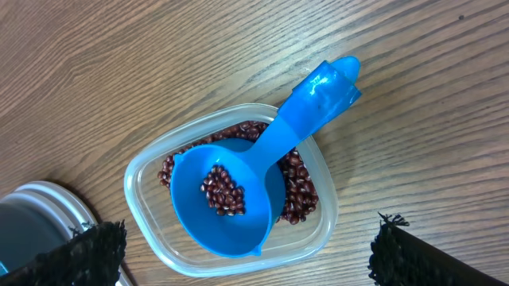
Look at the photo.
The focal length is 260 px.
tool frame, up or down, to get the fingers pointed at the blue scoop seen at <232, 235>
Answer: Move down.
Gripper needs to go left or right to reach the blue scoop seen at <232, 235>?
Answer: It's left for the blue scoop seen at <232, 235>.
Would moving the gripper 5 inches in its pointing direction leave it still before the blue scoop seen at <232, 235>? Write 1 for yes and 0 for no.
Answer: 0
